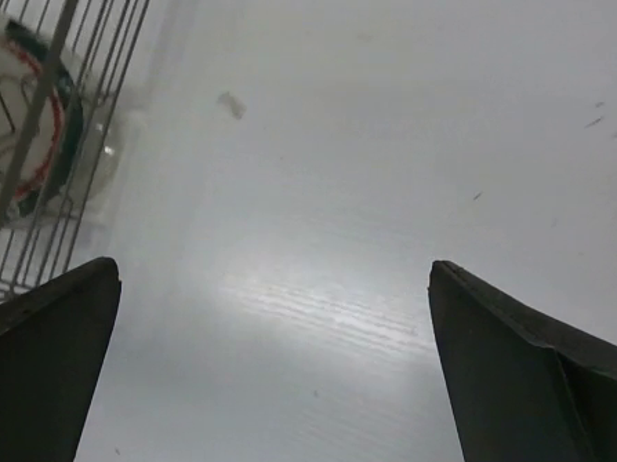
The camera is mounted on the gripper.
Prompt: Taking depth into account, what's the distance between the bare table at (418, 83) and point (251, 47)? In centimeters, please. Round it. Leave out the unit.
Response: 15

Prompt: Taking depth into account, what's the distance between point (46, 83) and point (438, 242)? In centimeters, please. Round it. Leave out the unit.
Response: 28

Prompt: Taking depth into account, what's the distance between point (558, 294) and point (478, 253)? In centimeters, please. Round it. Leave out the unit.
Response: 5

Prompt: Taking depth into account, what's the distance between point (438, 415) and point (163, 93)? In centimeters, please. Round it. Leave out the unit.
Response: 33

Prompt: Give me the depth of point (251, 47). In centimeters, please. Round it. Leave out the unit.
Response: 43

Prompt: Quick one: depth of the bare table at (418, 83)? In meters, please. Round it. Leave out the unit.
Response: 0.37

